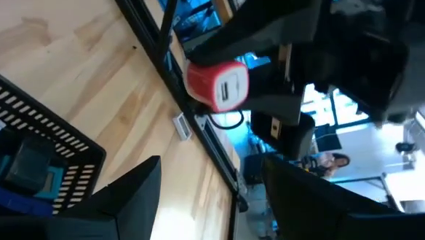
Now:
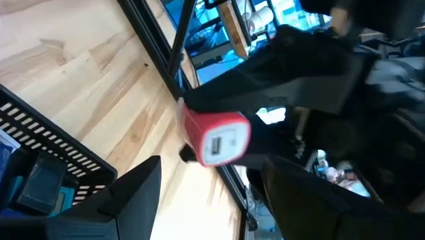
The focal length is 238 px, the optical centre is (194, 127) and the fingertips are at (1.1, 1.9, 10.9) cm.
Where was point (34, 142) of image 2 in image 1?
[20, 122]
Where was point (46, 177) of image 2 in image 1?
[34, 157]
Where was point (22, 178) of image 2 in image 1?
[9, 157]
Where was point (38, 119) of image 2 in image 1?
[23, 97]
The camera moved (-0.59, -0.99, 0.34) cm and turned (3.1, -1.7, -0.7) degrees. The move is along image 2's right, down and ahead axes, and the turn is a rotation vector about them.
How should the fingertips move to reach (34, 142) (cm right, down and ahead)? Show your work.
In image 1: (20, 122)
Lens distortion: small
With the camera's turn undone = (20, 122) rotated by (-3.1, 1.7, 0.7) degrees = (31, 133)
Parallax in y = 133 - 142 = -9 px, too small to triangulate
Depth by eye ≈ 24.5 cm
Right of the camera ≈ -16.7 cm
Down from the camera ≈ 1.6 cm
Offset = (right, down, depth) - fingertips = (-16.7, 1.6, 24.5) - (1.1, 1.9, 10.9) = (-17.8, -0.3, 13.6) cm
If I closed now, would that point be between the fingertips? no
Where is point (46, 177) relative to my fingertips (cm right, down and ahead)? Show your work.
In image 1: (34, 157)
Lens distortion: small
With the camera's turn undone = (34, 157) rotated by (-3.1, 1.7, 0.7) degrees = (42, 168)
Parallax in y = 168 - 177 = -9 px, too small to triangulate
Depth by eye ≈ 23.7 cm
Right of the camera ≈ -14.9 cm
Down from the camera ≈ 5.1 cm
Offset = (right, down, depth) - fingertips = (-14.9, 5.1, 23.7) - (1.1, 1.9, 10.9) = (-16.0, 3.2, 12.8) cm
If I closed now, would that point be between the fingertips? no
